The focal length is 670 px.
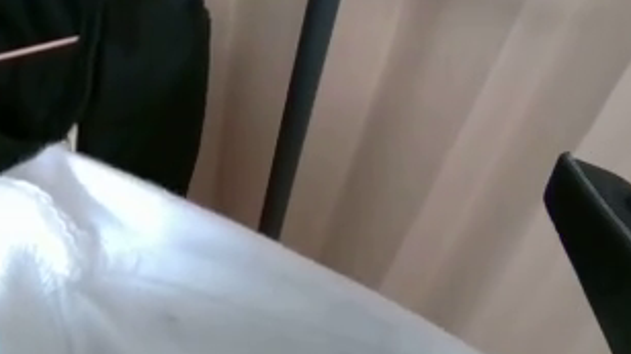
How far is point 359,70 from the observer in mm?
930

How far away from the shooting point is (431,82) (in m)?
0.929

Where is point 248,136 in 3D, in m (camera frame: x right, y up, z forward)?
(-0.103, 0.061, 1.011)

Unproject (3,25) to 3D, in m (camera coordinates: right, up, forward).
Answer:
(-0.256, 0.124, 0.534)

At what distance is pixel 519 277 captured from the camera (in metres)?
1.127

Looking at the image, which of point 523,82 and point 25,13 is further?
point 523,82

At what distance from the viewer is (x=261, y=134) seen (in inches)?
39.25

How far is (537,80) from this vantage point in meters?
0.898

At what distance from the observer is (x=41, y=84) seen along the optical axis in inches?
21.76

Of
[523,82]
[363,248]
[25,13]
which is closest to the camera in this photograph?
[25,13]

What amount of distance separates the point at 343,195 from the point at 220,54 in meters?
0.312

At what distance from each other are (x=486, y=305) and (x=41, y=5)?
91.1 cm

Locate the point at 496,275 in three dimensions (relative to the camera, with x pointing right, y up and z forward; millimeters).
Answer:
(298, -164, 1135)

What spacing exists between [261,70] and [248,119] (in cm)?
8.8

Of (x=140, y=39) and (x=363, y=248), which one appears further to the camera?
(x=363, y=248)

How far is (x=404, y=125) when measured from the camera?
0.981m

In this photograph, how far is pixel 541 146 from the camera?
0.961m

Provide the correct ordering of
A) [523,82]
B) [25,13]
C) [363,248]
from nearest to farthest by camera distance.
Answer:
1. [25,13]
2. [523,82]
3. [363,248]

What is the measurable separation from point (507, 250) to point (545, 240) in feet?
0.207

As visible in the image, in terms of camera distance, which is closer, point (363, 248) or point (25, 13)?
point (25, 13)

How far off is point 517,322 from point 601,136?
417 millimetres

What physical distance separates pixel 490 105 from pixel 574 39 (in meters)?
0.133

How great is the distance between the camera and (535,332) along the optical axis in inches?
47.75
